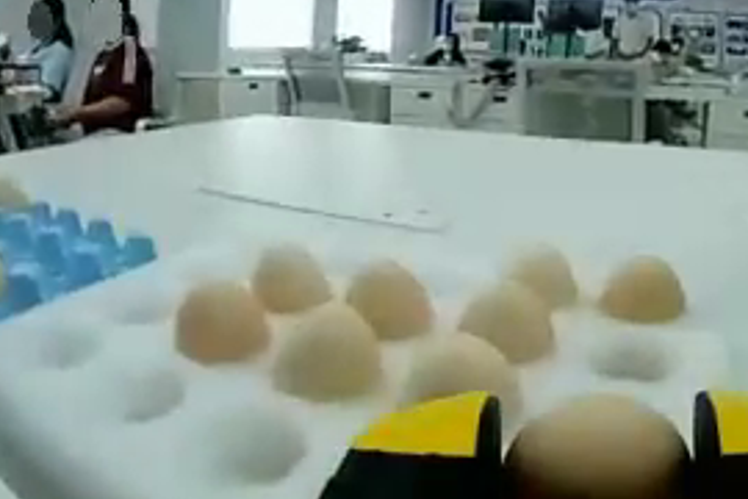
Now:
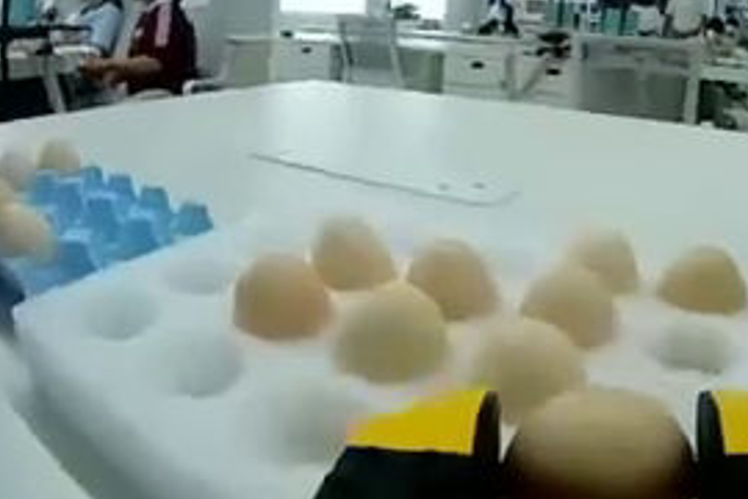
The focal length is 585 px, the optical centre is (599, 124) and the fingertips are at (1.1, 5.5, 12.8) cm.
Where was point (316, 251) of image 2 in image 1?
[254, 278]
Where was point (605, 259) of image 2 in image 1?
[543, 275]
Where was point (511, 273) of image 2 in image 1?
[447, 293]
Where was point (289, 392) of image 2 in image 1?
[229, 414]
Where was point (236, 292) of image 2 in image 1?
[177, 319]
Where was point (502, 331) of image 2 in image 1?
[439, 349]
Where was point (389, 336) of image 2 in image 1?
[325, 358]
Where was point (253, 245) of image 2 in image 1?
[194, 274]
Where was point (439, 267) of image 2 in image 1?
[374, 289]
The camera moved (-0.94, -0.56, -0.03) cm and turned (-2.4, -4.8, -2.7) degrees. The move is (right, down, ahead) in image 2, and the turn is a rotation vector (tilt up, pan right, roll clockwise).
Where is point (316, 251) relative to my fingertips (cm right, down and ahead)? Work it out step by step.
Same point in image 1: (254, 278)
Lens distortion: too large to triangulate
Depth ≈ 24.5 cm
Right of the camera ≈ -13.2 cm
Down from the camera ≈ 5.9 cm
From the fingertips = (right, down, depth) - fingertips = (-13.2, 5.9, 24.5) - (1.1, 5.5, 12.8) = (-14.3, 0.4, 11.7) cm
Is that point where the fingertips would close? no
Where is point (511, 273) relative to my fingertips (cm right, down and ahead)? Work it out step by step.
Same point in image 1: (447, 293)
Lens distortion: too large to triangulate
Depth ≈ 27.3 cm
Right of the camera ≈ -4.3 cm
Down from the camera ≈ 7.1 cm
From the fingertips = (right, down, depth) - fingertips = (-4.3, 7.1, 27.3) - (1.1, 5.5, 12.8) = (-5.4, 1.6, 14.5) cm
Is that point where the fingertips would close? no
